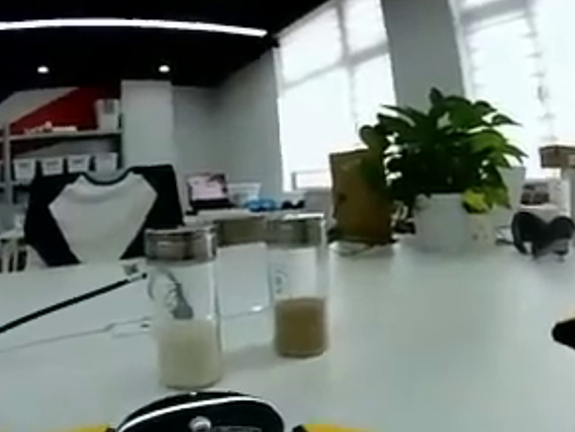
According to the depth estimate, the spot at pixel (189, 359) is 29 cm from the camera.
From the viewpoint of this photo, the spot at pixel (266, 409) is 11 cm away.
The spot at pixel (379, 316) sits 47 cm from the camera.
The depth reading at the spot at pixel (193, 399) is 11 cm.
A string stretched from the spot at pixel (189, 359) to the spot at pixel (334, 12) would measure 379 cm.
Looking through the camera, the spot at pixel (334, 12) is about 349 cm away.
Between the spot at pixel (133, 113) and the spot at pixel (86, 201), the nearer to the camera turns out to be the spot at pixel (86, 201).
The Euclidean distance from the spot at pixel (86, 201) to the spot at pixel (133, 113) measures 420 cm.
